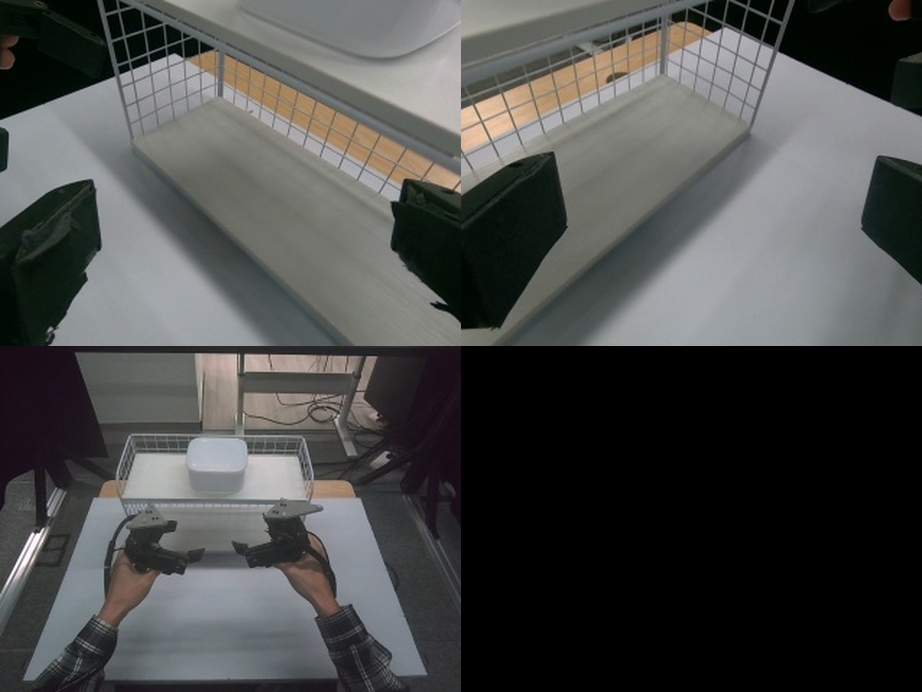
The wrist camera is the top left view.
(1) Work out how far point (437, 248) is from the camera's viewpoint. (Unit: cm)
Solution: Roughly 7.6 centimeters.
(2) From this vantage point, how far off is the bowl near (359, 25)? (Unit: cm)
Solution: Somewhere near 14.4 centimeters.
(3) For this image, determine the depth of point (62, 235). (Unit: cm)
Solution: The depth is 6.8 centimeters.
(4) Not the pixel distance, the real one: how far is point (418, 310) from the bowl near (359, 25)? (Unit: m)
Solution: About 0.233 meters.
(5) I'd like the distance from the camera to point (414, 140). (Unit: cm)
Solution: It's 13.0 centimeters away.
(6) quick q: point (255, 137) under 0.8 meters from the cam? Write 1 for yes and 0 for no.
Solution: 1
